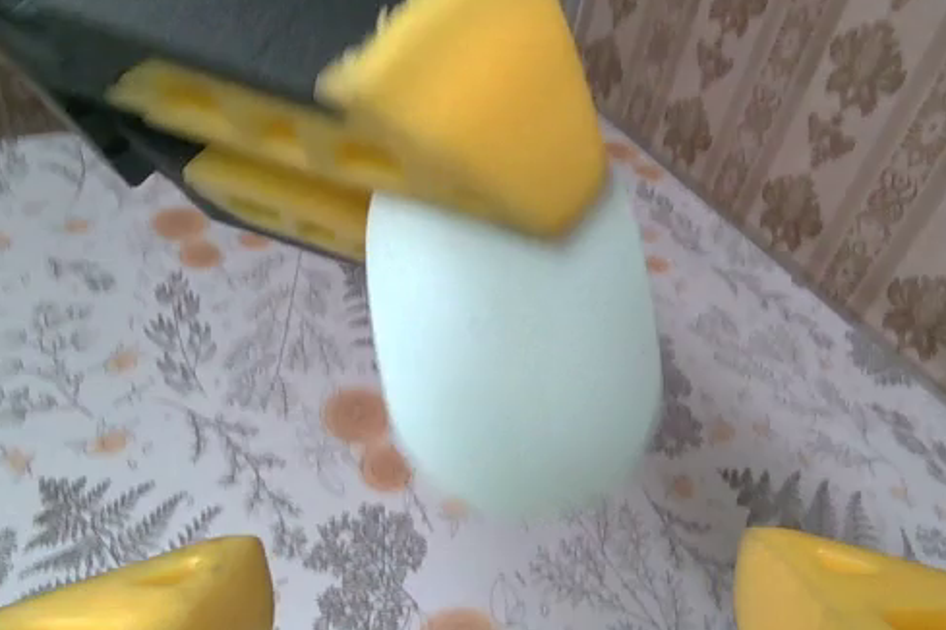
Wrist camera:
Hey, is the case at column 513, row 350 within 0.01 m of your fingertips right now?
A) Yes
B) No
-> B)
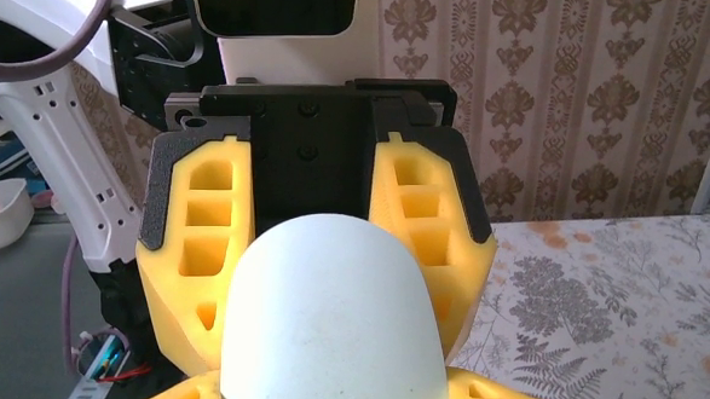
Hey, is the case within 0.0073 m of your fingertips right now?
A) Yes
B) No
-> B)
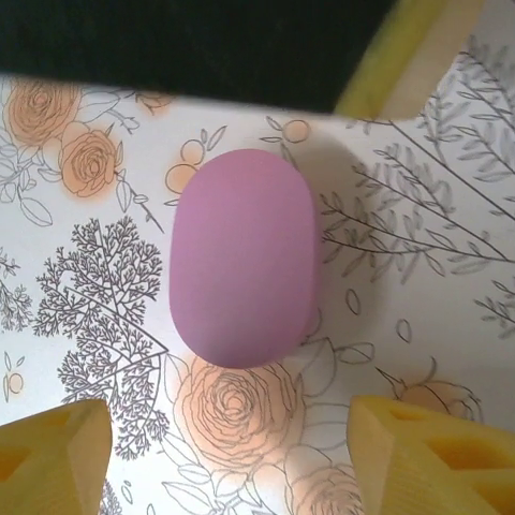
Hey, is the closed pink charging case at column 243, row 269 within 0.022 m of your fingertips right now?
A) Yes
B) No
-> B)
